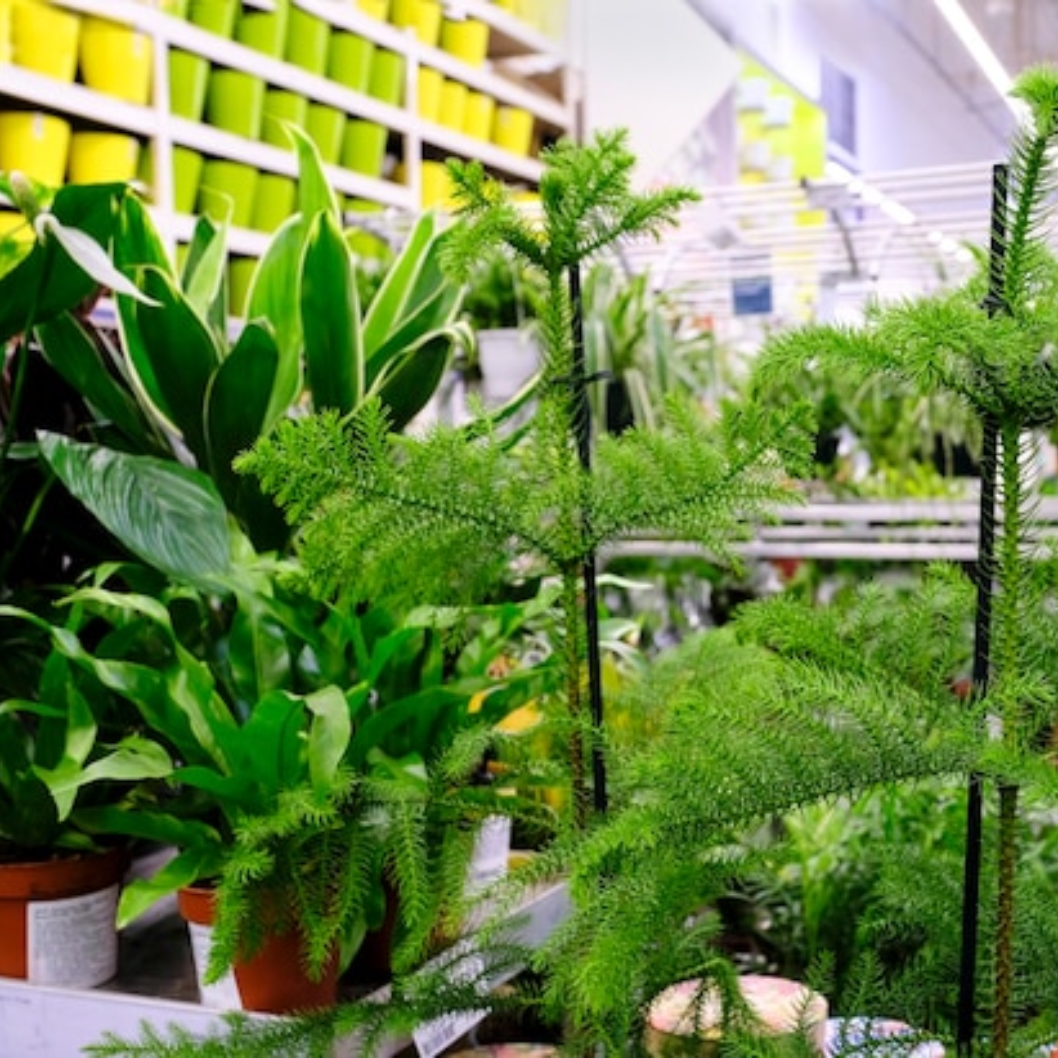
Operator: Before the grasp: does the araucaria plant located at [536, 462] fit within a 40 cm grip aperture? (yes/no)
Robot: Yes.
